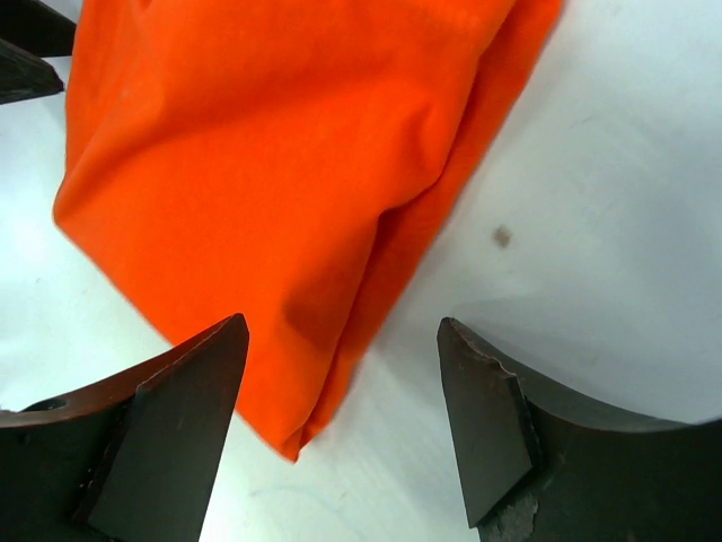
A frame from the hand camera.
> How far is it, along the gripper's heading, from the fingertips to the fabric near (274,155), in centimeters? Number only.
5
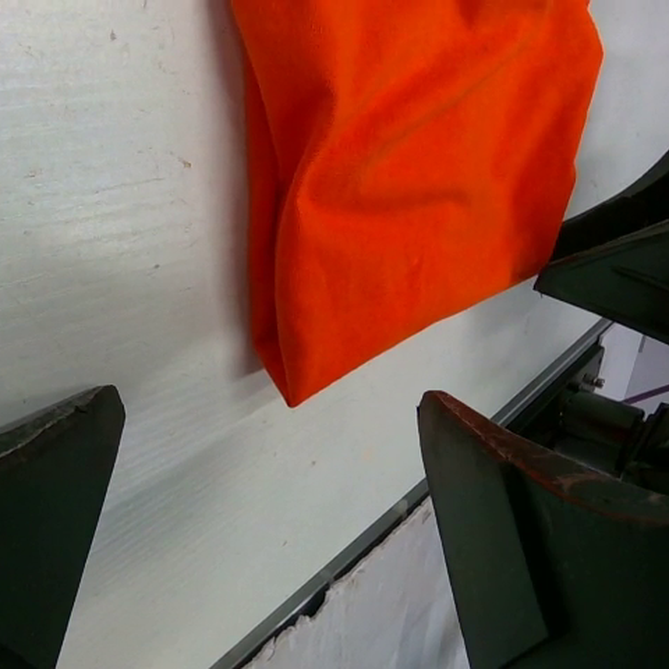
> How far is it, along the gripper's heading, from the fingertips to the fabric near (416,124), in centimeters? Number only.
8
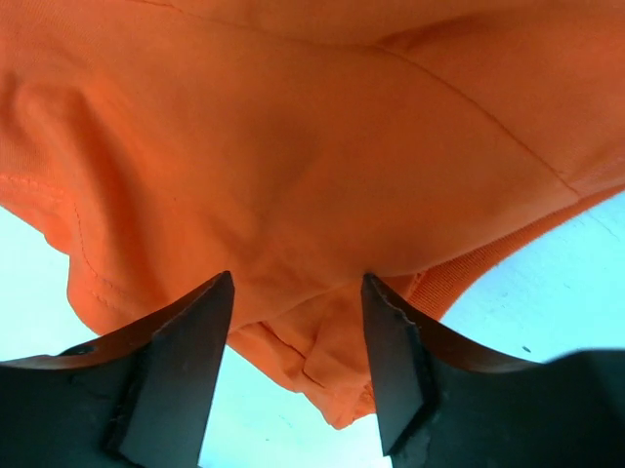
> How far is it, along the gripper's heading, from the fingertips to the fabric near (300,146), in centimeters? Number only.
2
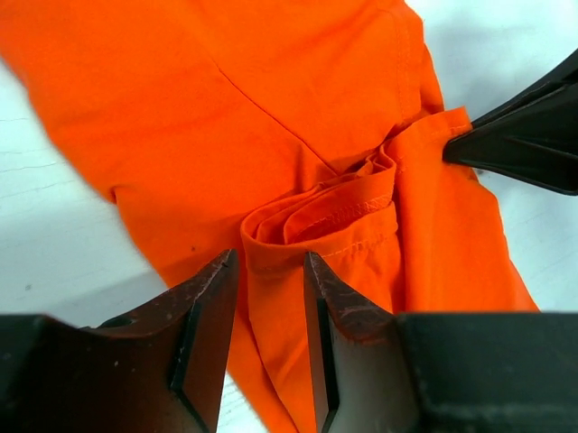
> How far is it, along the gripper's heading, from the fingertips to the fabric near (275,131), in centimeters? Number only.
7
